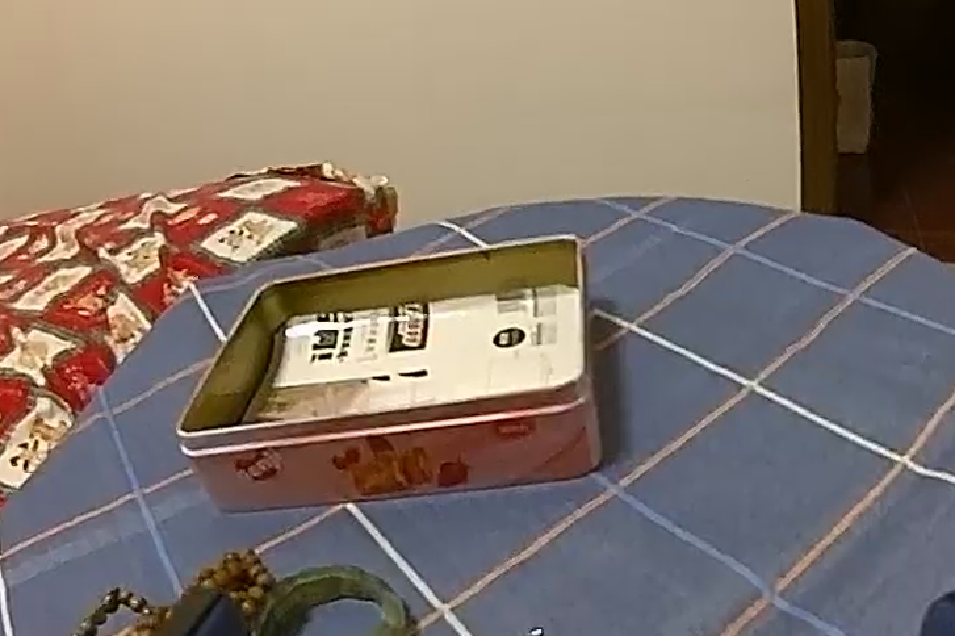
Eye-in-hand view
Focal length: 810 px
which nearer the pink tin at x=438, y=369 or the metal tin at x=510, y=435: the metal tin
the pink tin at x=438, y=369 est. width: 21.2 cm
the pink tin at x=438, y=369–the metal tin at x=510, y=435 distance: 11.6 cm
